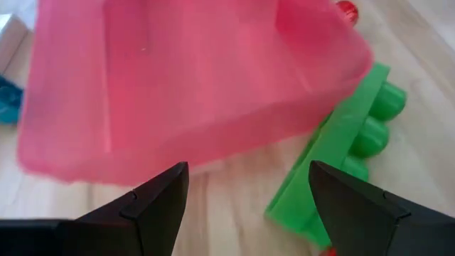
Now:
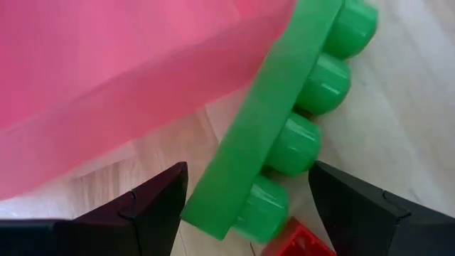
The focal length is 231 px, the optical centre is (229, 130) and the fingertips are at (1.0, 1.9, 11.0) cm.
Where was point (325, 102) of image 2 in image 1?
[371, 148]
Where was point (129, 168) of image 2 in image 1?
[216, 179]
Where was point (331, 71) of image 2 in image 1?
[375, 127]
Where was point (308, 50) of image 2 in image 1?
[359, 113]
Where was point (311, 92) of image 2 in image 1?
[362, 140]
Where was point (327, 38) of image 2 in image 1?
[371, 106]
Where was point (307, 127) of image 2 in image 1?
[360, 163]
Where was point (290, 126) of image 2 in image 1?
[348, 162]
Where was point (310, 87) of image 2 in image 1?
[361, 136]
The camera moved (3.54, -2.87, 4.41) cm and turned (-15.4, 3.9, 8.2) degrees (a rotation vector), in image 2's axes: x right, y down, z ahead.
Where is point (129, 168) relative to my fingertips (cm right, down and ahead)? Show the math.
In image 1: (216, 179)
Lens distortion: small
Without the rotation = (216, 179) rotated by (15.4, -3.9, -8.2) degrees = (203, 119)
Disparity in x = 203 − 129 = 74 px
Pixels from centre = 203 − 229 = -26 px
Depth = (focal length × move right − pixels from centre × move ahead) ÷ disparity = (231 × 3.54 − (-26) × 4.41) ÷ 74 = (817.74 − (-114.66)) ÷ 74 = 932.4 ÷ 74 = 12.6 cm
Right of the camera = (x − centre x) × depth ÷ focal length = (129 − 229) × 12.6 ÷ 231 = -5.5 cm
Down from the camera = (y − centre y) × depth ÷ focal length = (168 − 130) × 12.6 ÷ 231 = 2.1 cm
Offset = (right, down, depth) − fingertips = (-5.5, 2.1, 12.6) − (1.0, 1.9, 11.0) = (-6.5, 0.2, 1.6) cm
Would the fingertips close on that exact spot? no
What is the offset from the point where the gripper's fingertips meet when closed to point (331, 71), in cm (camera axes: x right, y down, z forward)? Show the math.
In image 1: (375, 127)
Lens distortion: small
Without the rotation = (375, 127) rotated by (15.4, -3.9, -8.2) degrees = (354, 44)
Disparity in y = 44 − 71 = -27 px
Pixels from centre = 44 − 130 = -86 px
Depth = (focal length × move down − pixels from centre × move ahead) ÷ disparity = (231 × (-2.87) − (-86) × 4.41) ÷ (-27) = (-662.97 − (-379.26)) ÷ (-27) = -283.71 ÷ (-27) = 10.5 cm
Right of the camera = (x − centre x) × depth ÷ focal length = (331 − 229) × 10.5 ÷ 231 = 4.6 cm
Down from the camera = (y − centre y) × depth ÷ focal length = (71 − 130) × 10.5 ÷ 231 = -2.7 cm
Offset = (right, down, depth) − fingertips = (4.6, -2.7, 10.5) − (1.0, 1.9, 11.0) = (3.6, -4.6, -0.5) cm
Would the fingertips close on that exact spot? no
